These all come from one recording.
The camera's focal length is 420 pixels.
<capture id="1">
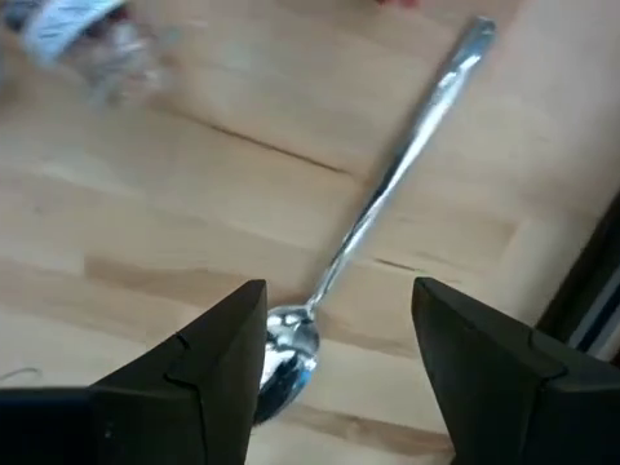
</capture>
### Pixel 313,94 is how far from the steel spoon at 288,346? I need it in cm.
11.3cm.

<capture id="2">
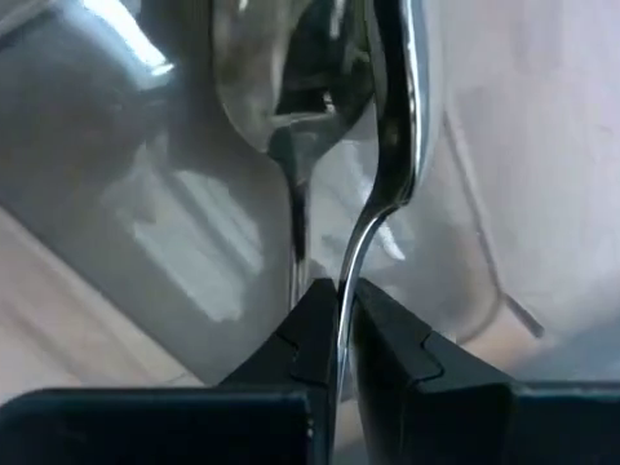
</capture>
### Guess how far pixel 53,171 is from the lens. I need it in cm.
11.3cm.

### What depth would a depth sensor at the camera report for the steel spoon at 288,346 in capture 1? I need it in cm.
19.8cm.

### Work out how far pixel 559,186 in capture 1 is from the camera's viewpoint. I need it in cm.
19.1cm.

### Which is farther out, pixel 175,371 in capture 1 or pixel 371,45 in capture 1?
Pixel 371,45 in capture 1.

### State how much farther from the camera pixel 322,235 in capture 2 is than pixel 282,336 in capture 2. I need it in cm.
7.3cm.

